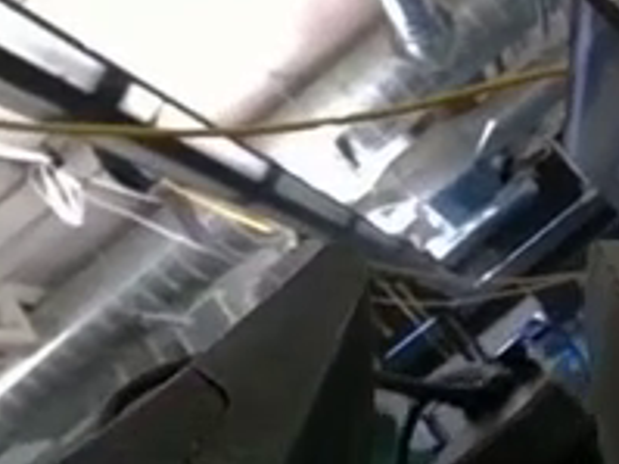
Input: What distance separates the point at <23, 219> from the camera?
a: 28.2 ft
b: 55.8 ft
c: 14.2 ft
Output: c
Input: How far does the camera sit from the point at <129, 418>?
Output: 0.2 ft
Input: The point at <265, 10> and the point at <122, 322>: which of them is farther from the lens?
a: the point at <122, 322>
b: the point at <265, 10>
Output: a
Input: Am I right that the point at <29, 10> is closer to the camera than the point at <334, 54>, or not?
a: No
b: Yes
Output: b
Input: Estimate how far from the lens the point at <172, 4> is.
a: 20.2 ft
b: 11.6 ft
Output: b
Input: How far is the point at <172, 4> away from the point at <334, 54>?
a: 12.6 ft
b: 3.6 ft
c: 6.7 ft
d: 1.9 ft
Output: b
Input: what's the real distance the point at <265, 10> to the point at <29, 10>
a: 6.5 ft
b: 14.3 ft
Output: a
